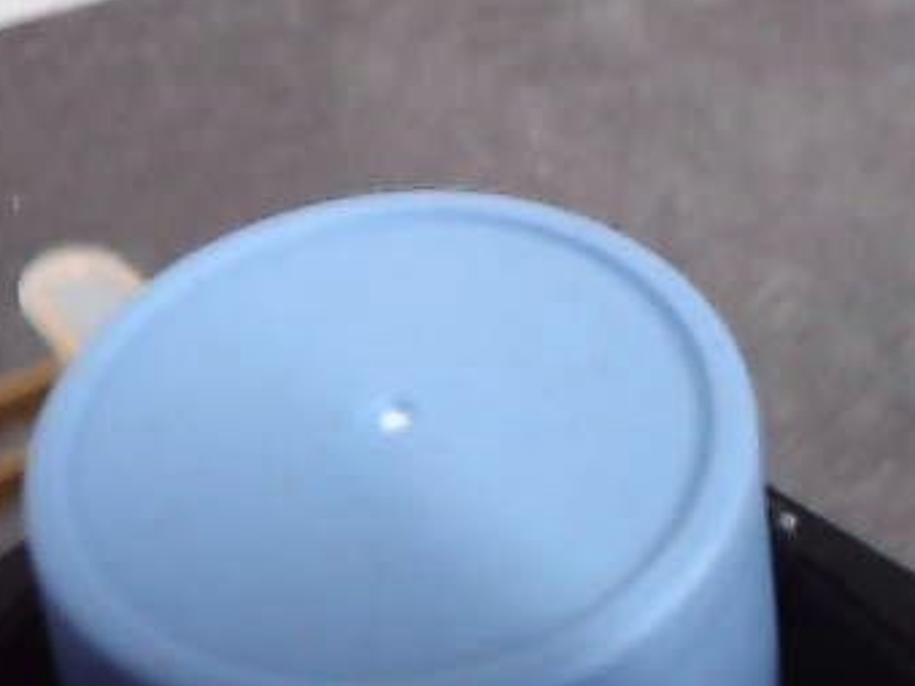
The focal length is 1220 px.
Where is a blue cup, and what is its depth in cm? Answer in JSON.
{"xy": [398, 530], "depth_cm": 8.5}
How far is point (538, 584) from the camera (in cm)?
8.1
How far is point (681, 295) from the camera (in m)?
0.098
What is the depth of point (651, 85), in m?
0.573
